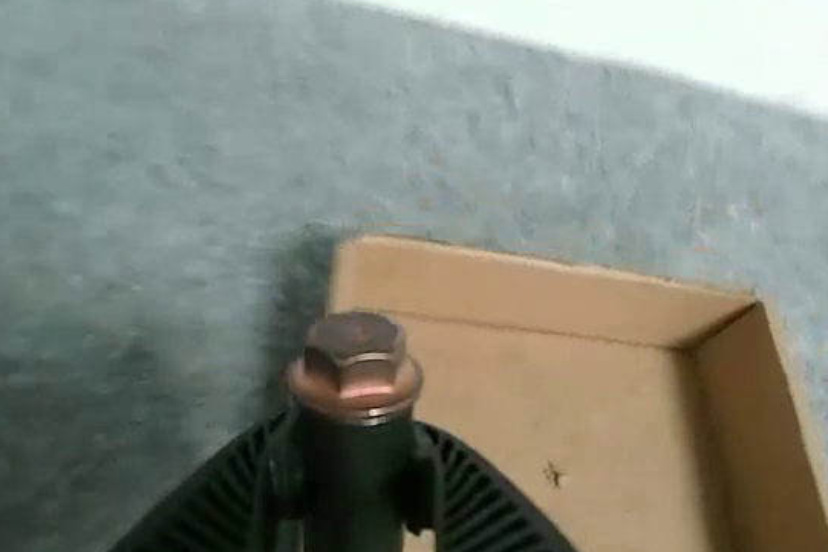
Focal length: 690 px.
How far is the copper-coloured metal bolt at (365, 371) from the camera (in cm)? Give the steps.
Actual span ≈ 1.9 cm
Edges: (306, 342), (415, 396)
Apparent span = √((415 - 306)² + (396 - 342)²) = 122 px
Distance from the camera = focal length · actual span / apparent span = 690 · 1.9 / 122 = 10.7 cm
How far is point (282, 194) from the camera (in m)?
0.28
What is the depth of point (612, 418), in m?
0.25
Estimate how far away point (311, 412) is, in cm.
10.5
